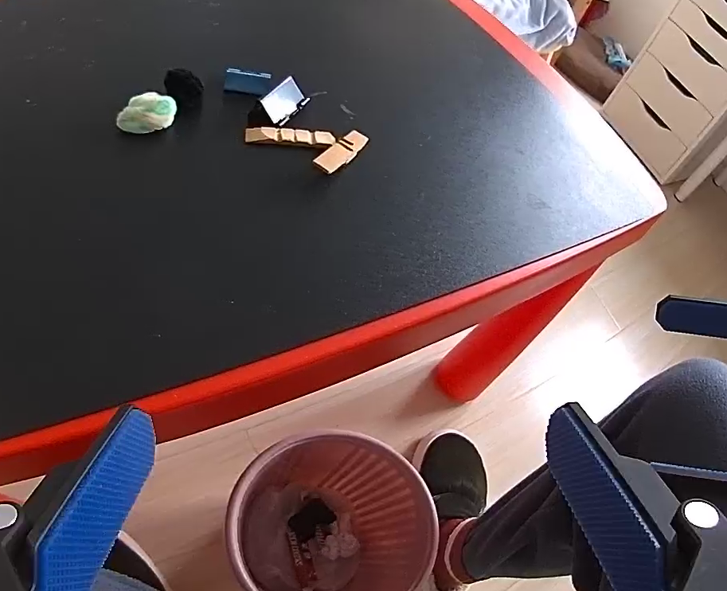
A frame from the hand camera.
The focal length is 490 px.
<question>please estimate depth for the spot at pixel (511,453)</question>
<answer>75.8 centimeters</answer>
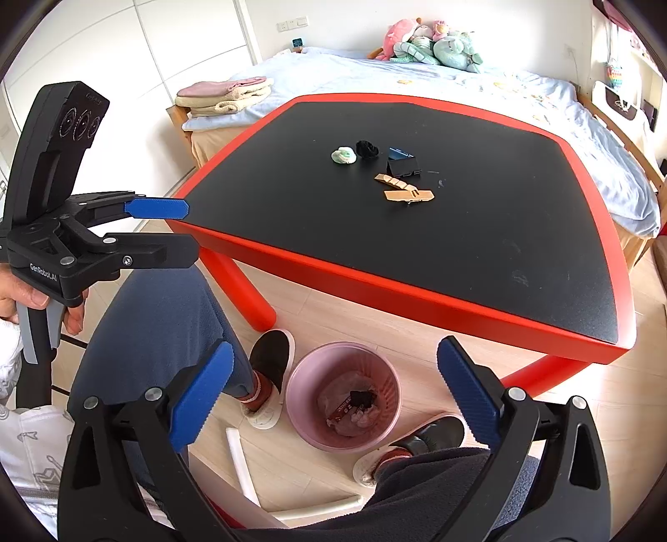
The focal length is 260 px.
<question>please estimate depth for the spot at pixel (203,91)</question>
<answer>74.2 centimeters</answer>
